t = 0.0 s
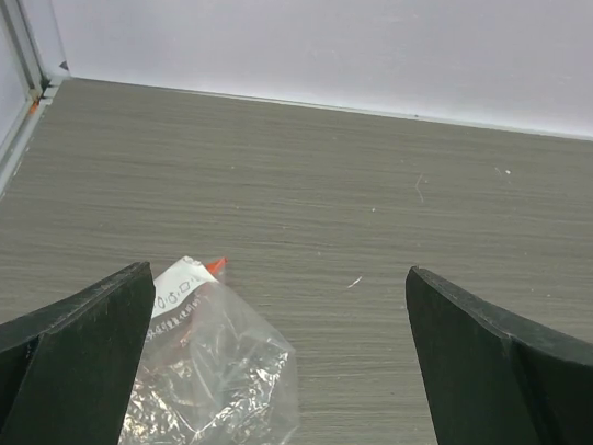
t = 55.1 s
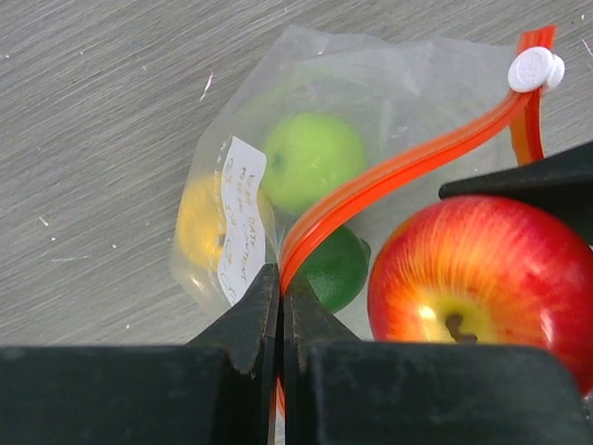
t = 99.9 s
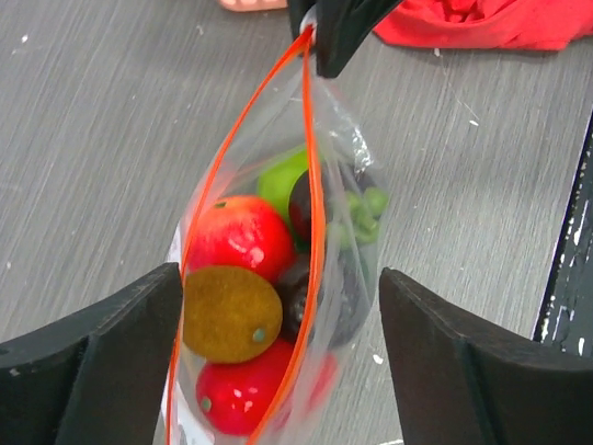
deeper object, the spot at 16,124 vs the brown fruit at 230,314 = the spot at 16,124
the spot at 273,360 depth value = 0.25 m
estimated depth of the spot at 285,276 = 0.27 m
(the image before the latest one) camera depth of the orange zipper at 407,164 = 0.13 m
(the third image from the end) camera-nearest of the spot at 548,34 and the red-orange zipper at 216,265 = the red-orange zipper at 216,265
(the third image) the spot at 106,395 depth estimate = 0.08 m
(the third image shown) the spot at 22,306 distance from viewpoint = 0.42 m
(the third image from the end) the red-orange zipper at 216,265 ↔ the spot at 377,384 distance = 0.21 m
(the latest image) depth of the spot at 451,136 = 0.41 m
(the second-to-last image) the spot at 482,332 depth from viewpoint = 0.13 m
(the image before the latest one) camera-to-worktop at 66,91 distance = 0.36 m
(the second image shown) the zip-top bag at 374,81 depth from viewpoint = 0.36 m
